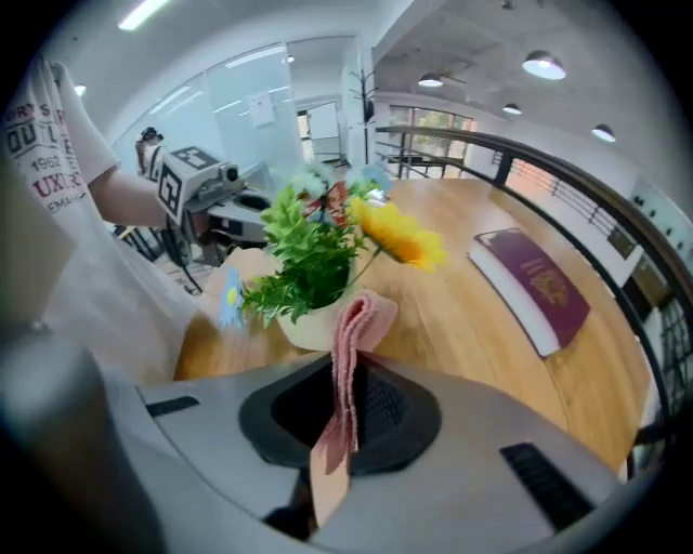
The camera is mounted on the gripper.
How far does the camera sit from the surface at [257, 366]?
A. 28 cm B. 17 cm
B
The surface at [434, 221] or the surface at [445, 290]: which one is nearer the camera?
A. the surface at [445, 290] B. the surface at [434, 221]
A
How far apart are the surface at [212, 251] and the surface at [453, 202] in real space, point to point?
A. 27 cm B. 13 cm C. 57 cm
C
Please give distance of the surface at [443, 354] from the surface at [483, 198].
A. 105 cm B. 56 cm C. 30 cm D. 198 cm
B
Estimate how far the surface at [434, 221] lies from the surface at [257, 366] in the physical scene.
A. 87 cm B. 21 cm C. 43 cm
C
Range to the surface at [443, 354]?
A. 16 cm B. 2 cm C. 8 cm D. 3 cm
A
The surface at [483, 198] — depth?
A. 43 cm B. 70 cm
A
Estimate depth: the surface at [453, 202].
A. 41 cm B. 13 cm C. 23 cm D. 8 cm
A
